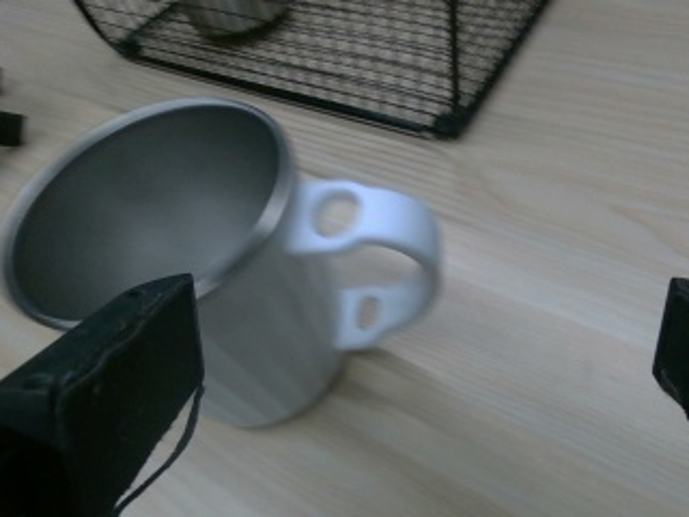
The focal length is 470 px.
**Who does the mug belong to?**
I can't tell from the photo who owns it.

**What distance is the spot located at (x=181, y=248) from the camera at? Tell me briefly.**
Depth: 178 millimetres.

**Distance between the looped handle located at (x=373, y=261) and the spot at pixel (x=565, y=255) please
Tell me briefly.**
Somewhere around 91 millimetres.

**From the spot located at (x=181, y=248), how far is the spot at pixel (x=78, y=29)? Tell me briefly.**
roughly 409 millimetres

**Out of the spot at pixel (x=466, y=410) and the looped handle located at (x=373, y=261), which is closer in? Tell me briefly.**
That's the spot at pixel (x=466, y=410).

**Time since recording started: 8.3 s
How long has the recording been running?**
8.3 seconds

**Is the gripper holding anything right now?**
No, its black jaws are open and nothing is gripped between them.

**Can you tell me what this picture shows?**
A metal-lined mug with a white handle stands on a light wood-grain surface between open black gripper jaws, with a black wire mesh basket behind it.

